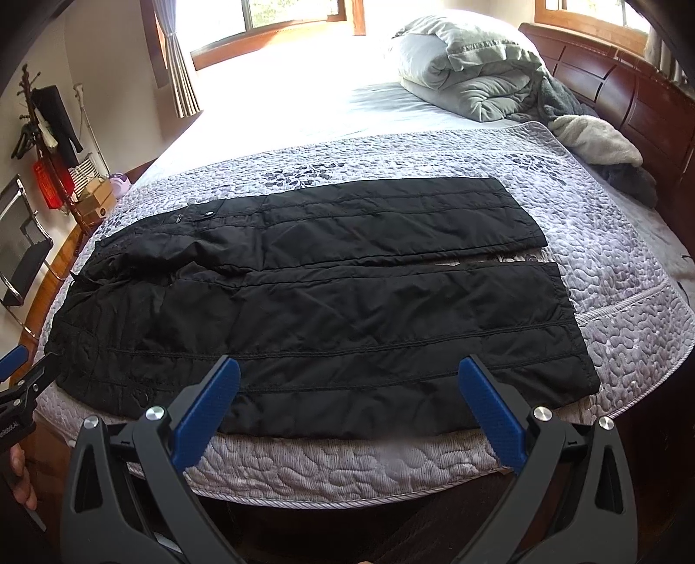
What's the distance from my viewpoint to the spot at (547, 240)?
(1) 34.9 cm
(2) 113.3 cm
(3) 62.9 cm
1
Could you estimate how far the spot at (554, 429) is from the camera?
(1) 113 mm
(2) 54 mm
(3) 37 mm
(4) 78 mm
2
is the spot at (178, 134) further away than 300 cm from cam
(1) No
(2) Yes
1
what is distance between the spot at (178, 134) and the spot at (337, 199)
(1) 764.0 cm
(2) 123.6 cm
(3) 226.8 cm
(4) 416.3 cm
3
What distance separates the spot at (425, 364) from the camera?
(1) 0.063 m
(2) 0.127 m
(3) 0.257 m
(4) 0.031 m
3
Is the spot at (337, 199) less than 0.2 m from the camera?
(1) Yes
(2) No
2
